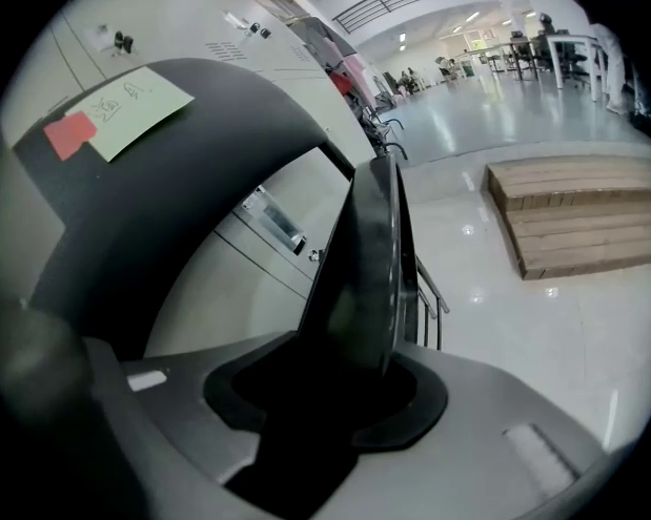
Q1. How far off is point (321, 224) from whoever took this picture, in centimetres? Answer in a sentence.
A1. It's about 27.0 cm away.

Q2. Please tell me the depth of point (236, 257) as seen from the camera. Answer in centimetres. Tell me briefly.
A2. Close to 16.1 cm.

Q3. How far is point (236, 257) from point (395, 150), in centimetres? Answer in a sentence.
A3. It's about 132.3 cm.

